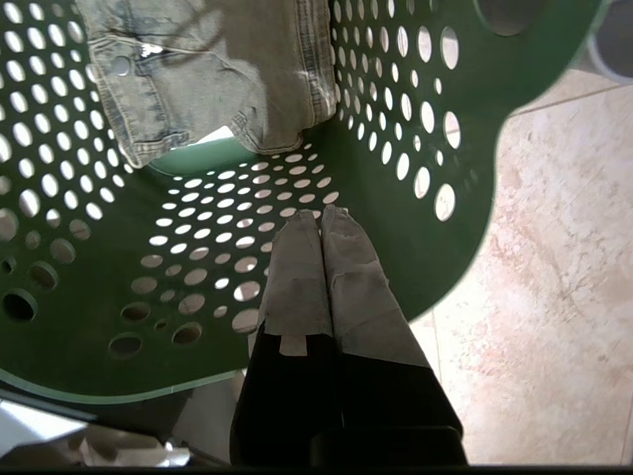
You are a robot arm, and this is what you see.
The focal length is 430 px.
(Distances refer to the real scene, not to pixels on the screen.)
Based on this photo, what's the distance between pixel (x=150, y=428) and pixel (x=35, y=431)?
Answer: 9.0 centimeters.
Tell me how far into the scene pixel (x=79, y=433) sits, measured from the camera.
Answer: 32.4 centimeters.
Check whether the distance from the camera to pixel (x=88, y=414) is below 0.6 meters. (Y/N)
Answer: Y.
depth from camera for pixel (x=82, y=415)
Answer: 32.6 centimeters.
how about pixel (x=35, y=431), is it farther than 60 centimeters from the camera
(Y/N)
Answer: N.
